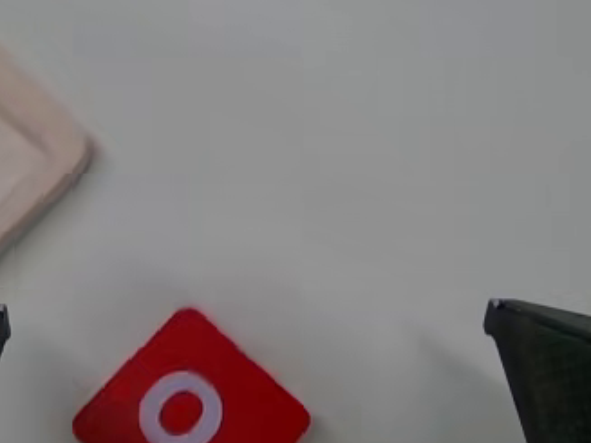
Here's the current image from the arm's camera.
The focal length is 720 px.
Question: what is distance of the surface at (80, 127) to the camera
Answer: Its depth is about 0.145 meters.

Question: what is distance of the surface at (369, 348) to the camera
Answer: Close to 0.140 meters.

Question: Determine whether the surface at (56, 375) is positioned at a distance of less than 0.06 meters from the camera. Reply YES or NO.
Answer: NO

